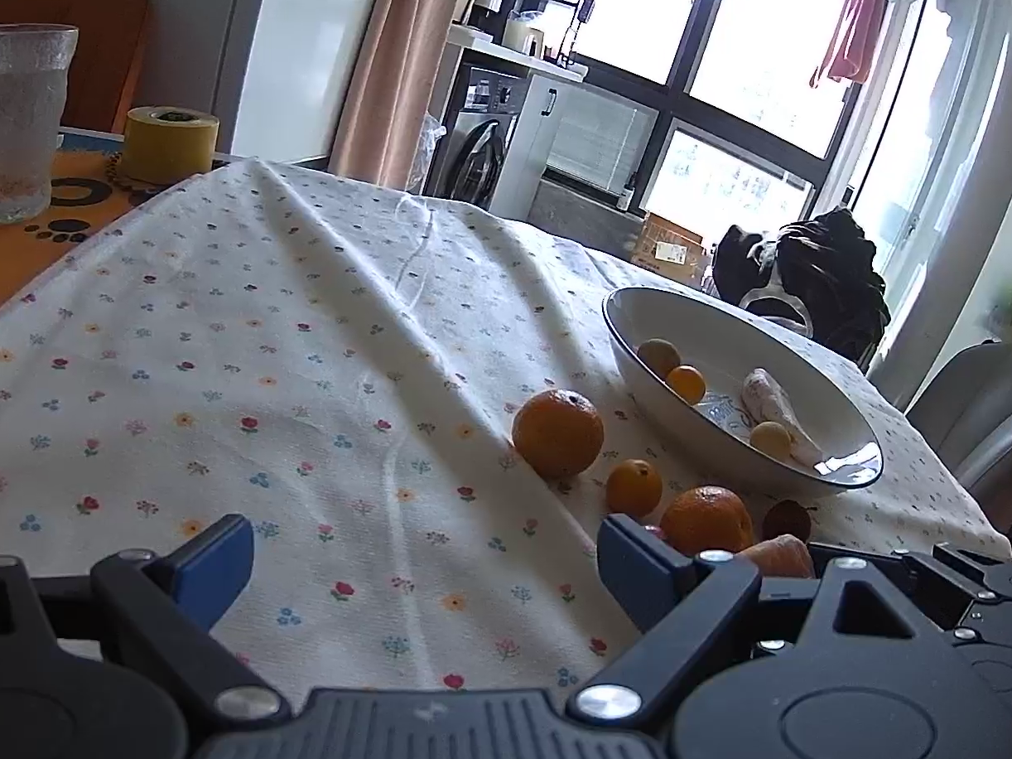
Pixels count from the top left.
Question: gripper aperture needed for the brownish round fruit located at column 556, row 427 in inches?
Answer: 1.5

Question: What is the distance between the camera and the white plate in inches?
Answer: 16.3

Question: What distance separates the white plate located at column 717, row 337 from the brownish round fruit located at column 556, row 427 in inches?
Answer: 9.1

